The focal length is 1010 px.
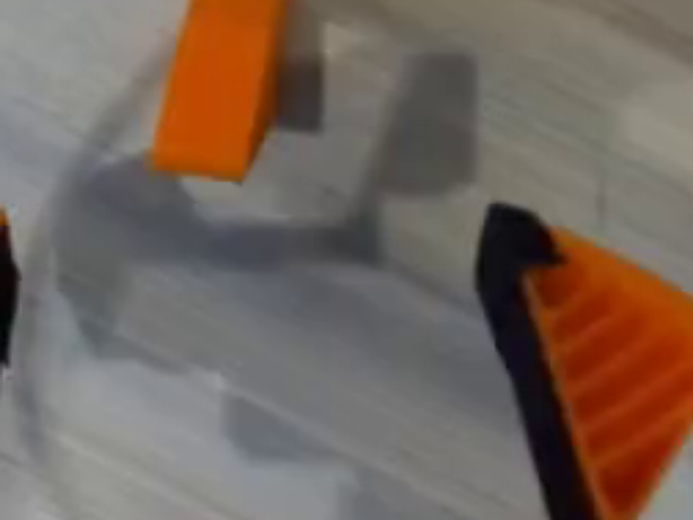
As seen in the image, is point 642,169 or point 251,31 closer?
point 251,31

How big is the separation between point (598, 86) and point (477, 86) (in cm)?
3.2

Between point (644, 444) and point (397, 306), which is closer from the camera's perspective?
point (644, 444)

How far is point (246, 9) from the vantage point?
0.230 metres

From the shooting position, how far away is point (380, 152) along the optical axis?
0.282 m

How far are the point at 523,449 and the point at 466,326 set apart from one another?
0.042 metres

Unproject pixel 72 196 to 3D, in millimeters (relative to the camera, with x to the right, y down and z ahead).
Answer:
(-80, -18, 285)

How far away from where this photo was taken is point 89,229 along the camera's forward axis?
28.8 cm

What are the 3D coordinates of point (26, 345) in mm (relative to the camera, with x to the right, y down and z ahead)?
(-97, 26, 298)

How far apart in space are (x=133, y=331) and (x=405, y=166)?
0.308ft

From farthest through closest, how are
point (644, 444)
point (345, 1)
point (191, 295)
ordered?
1. point (191, 295)
2. point (345, 1)
3. point (644, 444)

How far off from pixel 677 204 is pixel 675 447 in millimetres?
138

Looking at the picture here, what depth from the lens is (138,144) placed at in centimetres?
28.1

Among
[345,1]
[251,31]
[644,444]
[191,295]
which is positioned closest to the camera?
[644,444]

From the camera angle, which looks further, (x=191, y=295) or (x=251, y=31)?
(x=191, y=295)

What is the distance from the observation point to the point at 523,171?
284 millimetres

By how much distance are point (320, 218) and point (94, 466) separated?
0.105 meters

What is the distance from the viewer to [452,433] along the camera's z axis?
30.6 centimetres

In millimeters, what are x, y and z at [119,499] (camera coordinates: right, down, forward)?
(-71, 74, 312)

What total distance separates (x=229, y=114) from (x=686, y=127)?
14.1 cm

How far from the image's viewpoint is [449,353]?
0.299 meters

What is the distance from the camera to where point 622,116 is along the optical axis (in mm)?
280

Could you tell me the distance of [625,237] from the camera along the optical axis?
0.289 metres
